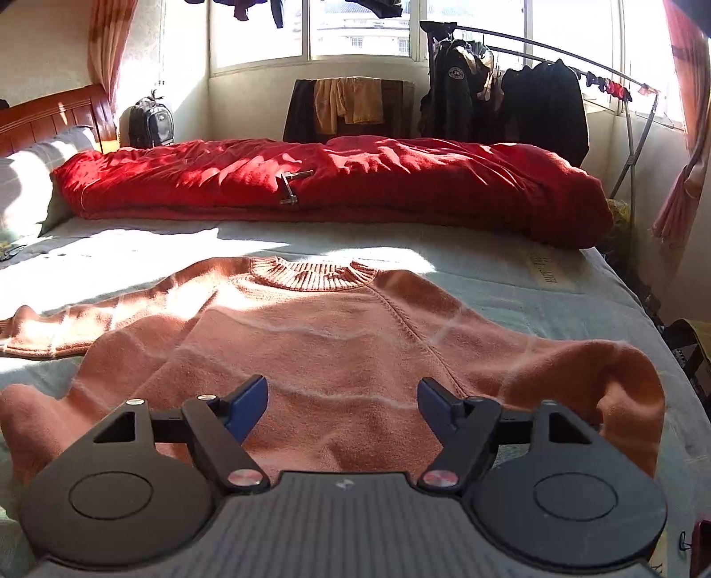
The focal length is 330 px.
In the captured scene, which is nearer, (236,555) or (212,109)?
(236,555)

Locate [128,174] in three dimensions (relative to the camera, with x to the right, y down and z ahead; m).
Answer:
(-0.705, -0.427, 0.852)

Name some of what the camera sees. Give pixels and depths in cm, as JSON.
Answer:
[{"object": "orange-pink knit sweater", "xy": [337, 337], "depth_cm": 37.4}, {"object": "rolled red duvet", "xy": [337, 177], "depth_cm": 68.0}]

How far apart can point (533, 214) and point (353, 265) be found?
1.392ft

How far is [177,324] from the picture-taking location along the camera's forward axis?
0.395 m

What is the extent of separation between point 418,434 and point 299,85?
1.840 meters

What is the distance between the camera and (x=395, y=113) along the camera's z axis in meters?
1.519

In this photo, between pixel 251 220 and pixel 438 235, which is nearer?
pixel 438 235

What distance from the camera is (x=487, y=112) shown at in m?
1.462

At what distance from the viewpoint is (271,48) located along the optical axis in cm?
186.6

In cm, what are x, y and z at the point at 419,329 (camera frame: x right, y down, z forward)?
(8.7, 2.8, 37.9)

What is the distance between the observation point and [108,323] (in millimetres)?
407

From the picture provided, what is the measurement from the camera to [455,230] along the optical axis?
663 millimetres

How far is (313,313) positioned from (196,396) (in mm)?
182

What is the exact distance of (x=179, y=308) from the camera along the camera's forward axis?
0.432 m

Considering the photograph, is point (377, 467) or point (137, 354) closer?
point (377, 467)

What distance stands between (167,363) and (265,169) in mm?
614

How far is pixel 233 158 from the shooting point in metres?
0.880
